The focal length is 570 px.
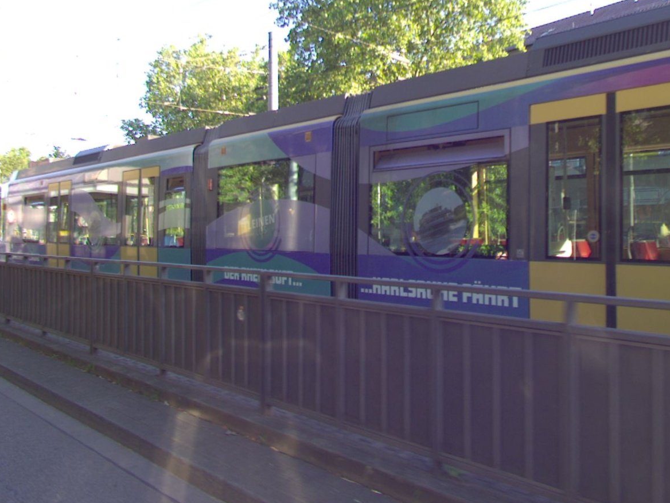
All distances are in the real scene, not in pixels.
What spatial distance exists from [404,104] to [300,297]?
2833mm

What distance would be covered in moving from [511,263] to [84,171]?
10620mm

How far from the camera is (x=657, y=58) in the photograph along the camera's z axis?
4.43 m

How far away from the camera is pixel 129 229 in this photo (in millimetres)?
11193

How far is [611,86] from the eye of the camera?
4.67 meters

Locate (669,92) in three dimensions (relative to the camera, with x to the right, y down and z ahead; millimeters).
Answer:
(2666, -1230, 4329)

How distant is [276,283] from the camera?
8035mm

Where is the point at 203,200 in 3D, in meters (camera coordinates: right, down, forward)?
(-2.12, -0.83, 9.50)

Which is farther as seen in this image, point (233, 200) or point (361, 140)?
point (233, 200)

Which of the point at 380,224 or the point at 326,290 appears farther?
the point at 326,290

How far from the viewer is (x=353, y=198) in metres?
7.19

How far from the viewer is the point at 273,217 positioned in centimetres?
805

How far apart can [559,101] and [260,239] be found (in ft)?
15.3

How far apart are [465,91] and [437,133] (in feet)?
1.68

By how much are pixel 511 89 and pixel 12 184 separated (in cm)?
1562

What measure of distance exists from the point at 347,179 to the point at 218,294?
10.7ft

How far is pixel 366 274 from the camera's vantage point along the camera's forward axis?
6793 mm

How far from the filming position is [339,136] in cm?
711

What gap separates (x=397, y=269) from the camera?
6.43 metres

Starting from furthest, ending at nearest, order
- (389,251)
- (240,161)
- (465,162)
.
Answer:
(240,161) → (389,251) → (465,162)

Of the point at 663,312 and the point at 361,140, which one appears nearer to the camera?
the point at 663,312

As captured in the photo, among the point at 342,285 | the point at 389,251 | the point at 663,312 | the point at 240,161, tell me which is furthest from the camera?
the point at 240,161

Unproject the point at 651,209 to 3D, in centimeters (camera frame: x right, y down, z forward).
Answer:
(257, -32, 447)
